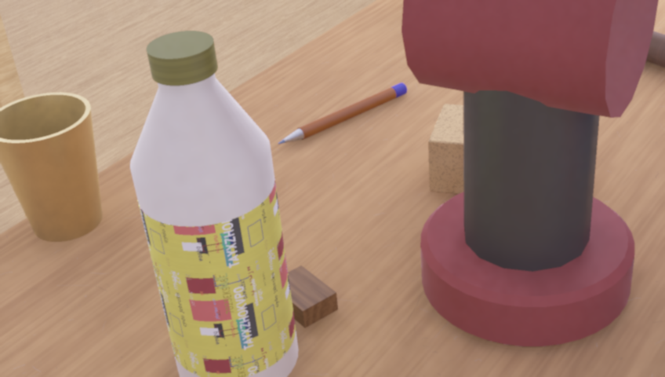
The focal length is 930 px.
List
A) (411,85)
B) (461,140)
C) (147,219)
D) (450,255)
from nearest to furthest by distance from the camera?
(147,219) < (450,255) < (461,140) < (411,85)

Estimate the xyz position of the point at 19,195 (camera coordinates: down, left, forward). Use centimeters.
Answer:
(0.5, 20.3, 60.2)

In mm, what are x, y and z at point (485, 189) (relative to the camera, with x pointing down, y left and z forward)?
(1, -79, 483)

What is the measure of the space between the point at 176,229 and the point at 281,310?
7.8 centimetres

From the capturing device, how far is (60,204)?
0.601 m

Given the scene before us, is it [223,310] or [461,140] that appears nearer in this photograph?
[223,310]

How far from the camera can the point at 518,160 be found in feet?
1.516

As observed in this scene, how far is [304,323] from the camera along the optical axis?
0.524 metres

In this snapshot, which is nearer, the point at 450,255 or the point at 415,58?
the point at 415,58

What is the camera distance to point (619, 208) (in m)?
0.598

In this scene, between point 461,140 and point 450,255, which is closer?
point 450,255

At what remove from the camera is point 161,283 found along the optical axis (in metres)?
0.459

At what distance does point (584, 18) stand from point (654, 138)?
11.76 inches

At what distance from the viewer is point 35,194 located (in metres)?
0.594

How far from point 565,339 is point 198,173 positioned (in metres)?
0.217

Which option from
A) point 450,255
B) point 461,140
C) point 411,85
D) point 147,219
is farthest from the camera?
point 411,85

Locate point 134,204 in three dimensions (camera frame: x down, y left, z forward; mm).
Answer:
(11, 139, 651)

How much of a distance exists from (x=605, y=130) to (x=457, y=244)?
0.718 feet

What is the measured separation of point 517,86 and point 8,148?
1.047ft

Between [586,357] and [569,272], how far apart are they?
0.045 metres

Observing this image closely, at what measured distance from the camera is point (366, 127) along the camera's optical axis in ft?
2.349

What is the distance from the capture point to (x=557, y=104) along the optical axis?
43.6cm

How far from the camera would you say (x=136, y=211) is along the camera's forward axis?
64.3 centimetres
